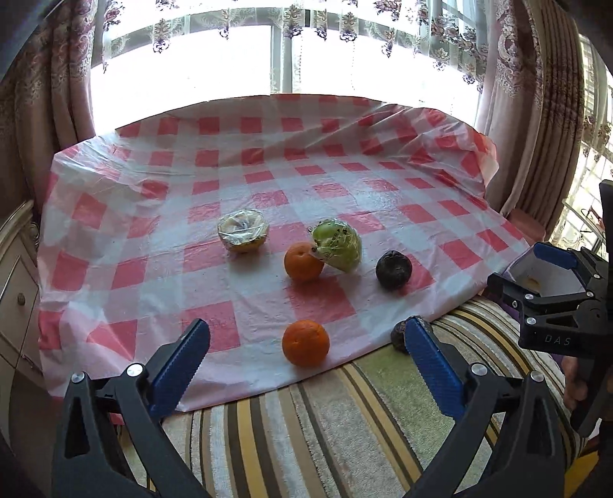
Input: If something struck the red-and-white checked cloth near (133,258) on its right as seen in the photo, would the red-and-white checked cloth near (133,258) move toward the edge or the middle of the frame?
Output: The edge.
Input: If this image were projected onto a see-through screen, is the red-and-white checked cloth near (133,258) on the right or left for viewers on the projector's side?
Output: Left.
